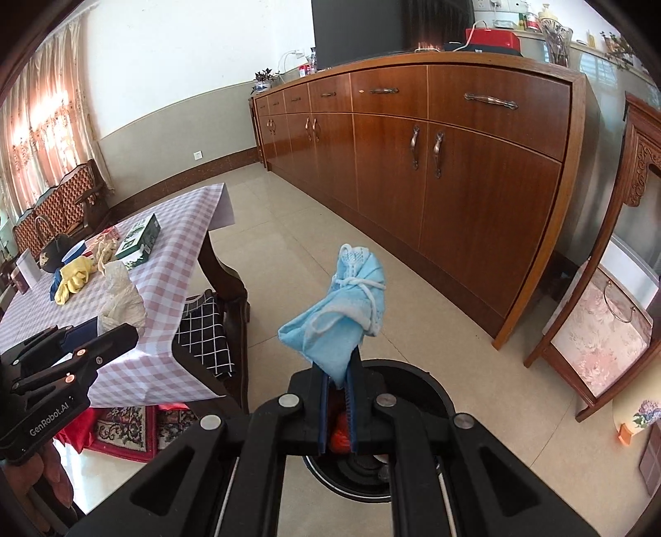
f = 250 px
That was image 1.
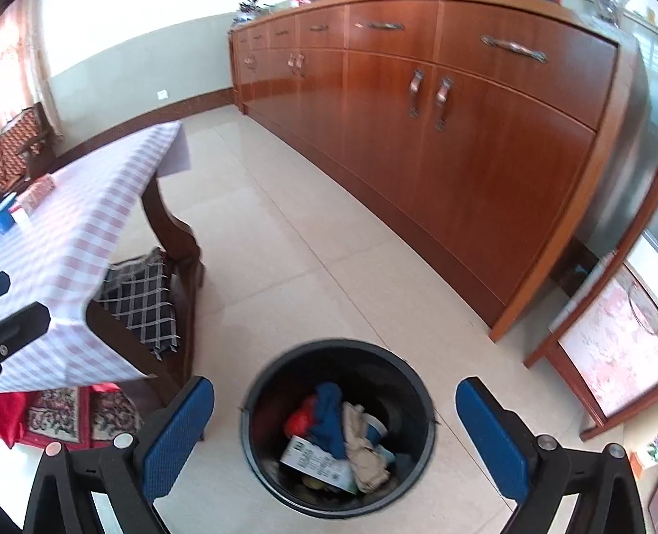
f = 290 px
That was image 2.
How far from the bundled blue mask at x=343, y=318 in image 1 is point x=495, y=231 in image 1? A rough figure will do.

61 centimeters

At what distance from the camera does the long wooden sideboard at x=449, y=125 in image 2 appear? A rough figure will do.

57 centimeters

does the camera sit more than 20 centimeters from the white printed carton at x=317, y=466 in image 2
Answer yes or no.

Yes

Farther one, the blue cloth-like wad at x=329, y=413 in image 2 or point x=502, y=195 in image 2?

Point x=502, y=195 in image 2

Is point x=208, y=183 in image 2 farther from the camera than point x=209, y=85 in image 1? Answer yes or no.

No

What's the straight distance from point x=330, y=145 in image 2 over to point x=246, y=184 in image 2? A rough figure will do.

39 centimeters

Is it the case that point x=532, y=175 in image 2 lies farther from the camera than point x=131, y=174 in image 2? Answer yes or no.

Yes

